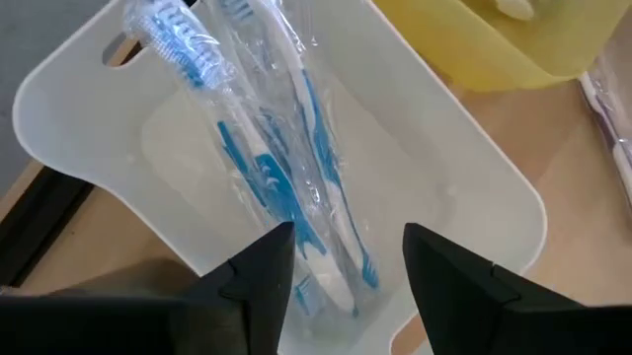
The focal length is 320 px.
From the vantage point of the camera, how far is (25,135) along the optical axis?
11.5cm

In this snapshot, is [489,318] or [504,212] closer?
[489,318]

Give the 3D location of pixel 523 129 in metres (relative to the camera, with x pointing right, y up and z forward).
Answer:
(0.142, 0.036, 0.220)

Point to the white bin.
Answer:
(474, 187)

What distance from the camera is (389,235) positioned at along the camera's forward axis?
210mm

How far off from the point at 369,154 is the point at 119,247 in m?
0.166

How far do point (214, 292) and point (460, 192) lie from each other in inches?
7.62

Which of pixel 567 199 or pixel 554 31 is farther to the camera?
pixel 567 199

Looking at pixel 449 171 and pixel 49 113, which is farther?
pixel 449 171

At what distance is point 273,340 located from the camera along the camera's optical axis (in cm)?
7.9

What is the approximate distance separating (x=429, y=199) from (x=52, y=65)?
0.204 m

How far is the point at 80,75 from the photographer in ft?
0.412

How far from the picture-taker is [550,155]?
0.223 m

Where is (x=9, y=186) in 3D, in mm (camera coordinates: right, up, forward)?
(-181, -4, 185)

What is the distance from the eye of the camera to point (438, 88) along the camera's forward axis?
0.141 meters

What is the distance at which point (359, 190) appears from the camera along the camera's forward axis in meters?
0.207

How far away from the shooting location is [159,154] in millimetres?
193

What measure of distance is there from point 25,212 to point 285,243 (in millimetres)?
173
